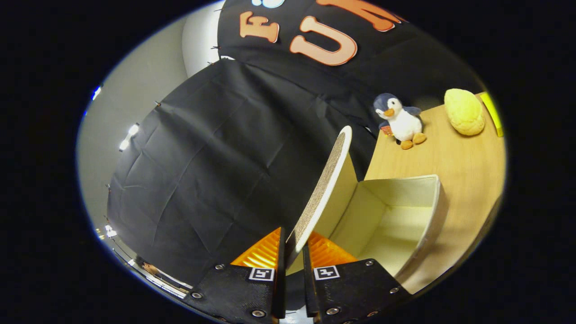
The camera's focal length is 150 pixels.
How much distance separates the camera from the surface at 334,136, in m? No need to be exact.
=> about 0.89 meters
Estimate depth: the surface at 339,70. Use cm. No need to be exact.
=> about 60 centimeters
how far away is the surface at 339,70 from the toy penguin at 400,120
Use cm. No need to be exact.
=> about 48 centimeters
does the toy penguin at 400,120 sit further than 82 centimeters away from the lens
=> nope
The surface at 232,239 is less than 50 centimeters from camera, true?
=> nope
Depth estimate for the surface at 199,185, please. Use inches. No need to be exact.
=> about 25 inches
